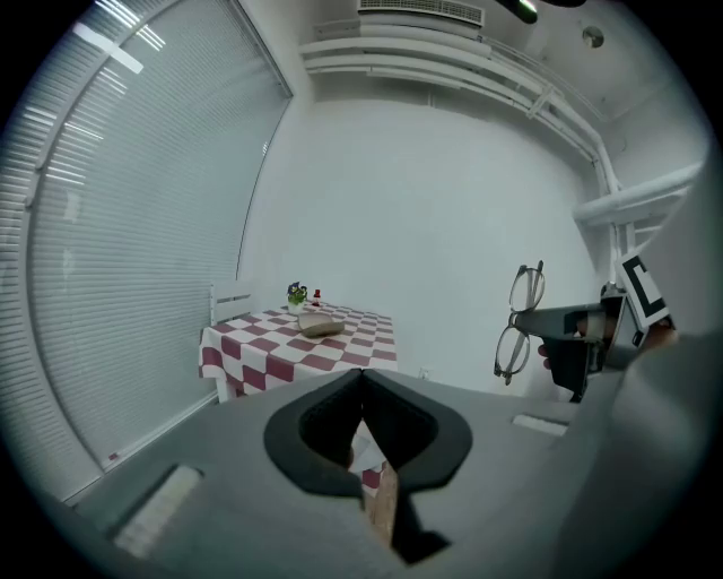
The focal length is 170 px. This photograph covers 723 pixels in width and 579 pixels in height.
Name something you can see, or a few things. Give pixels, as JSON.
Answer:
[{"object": "beige glasses case", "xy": [321, 327]}]

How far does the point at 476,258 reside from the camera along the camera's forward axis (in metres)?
1.056

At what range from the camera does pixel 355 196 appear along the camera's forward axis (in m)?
1.113

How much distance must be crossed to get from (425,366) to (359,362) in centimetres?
91.1

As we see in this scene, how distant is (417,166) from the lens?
3.438ft

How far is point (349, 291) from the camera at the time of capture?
116.7cm

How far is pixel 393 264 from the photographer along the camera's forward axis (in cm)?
112.2

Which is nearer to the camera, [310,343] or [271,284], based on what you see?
[310,343]

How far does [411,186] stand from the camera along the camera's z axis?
106.5 cm

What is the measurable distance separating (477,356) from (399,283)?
2.746 feet

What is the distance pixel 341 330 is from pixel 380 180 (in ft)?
3.446

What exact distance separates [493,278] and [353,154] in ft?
4.536

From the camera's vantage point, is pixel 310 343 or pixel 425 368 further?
pixel 425 368

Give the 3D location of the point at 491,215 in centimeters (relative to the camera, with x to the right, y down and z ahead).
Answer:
(96.7, -54.1, 101.5)

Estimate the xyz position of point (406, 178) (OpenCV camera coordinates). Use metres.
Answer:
(0.324, -0.786, 1.065)

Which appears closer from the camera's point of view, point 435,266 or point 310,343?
point 310,343

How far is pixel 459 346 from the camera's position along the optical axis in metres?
1.111

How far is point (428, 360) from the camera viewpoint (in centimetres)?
114.3
